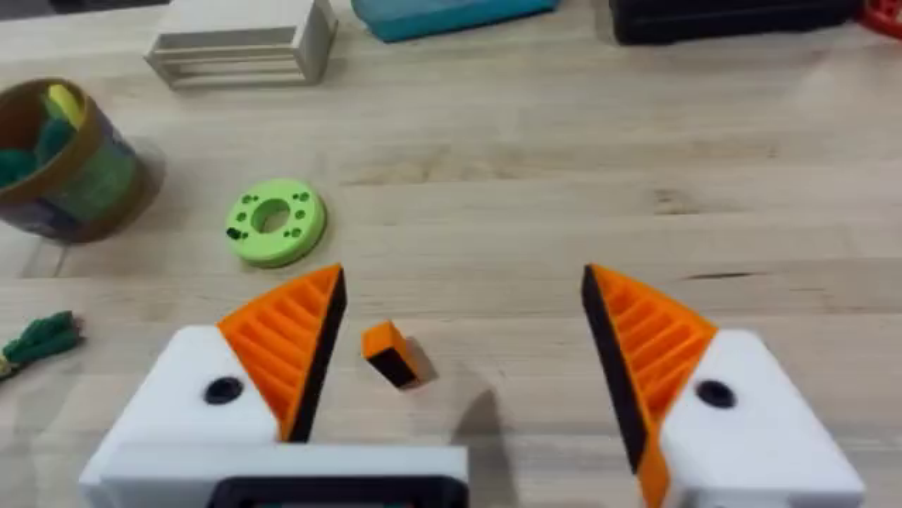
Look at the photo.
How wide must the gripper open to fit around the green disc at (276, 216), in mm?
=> 88
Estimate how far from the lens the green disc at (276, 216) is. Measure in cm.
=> 49.4
